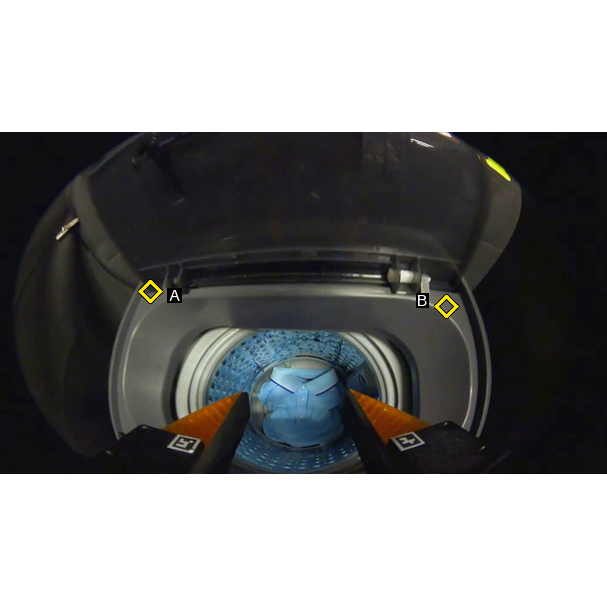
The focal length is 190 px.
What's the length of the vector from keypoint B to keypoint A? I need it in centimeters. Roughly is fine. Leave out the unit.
32

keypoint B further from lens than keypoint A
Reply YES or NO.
NO

